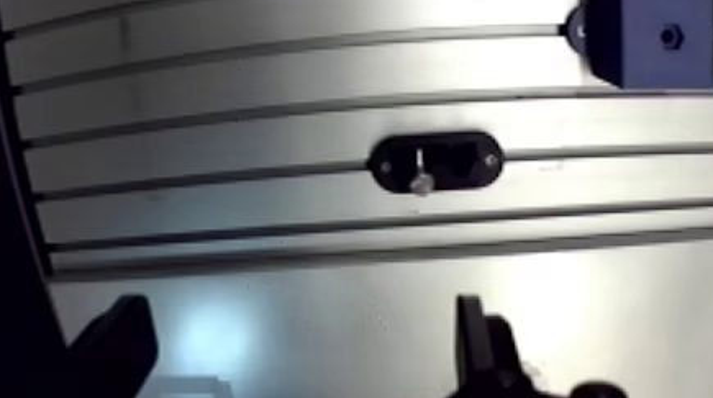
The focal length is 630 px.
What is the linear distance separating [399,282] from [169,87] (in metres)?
0.248

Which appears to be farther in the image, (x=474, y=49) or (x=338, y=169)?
(x=338, y=169)

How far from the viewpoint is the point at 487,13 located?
1.499 feet

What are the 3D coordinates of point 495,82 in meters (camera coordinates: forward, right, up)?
(0.474, 0.107, 0.091)

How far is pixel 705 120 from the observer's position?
468 mm

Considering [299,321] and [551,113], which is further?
[299,321]

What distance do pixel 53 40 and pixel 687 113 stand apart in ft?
1.765

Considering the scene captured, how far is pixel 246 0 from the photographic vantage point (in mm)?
466

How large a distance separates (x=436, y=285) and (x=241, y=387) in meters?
0.208

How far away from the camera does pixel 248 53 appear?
48.3 cm

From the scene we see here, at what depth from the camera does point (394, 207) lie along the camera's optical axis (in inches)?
20.12

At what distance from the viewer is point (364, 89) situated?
48.3cm

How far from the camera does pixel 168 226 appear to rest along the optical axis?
0.529 m

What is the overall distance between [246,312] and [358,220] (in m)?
0.127

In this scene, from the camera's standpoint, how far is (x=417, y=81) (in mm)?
478

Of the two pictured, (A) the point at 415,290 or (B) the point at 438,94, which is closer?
(B) the point at 438,94

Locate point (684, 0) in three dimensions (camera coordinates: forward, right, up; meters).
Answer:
(0.377, 0.223, 0.142)

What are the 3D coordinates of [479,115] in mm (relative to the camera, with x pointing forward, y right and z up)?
(484, 96, 66)

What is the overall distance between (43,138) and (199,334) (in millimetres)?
228

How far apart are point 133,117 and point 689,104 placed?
462 millimetres

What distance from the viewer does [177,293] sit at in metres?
0.536
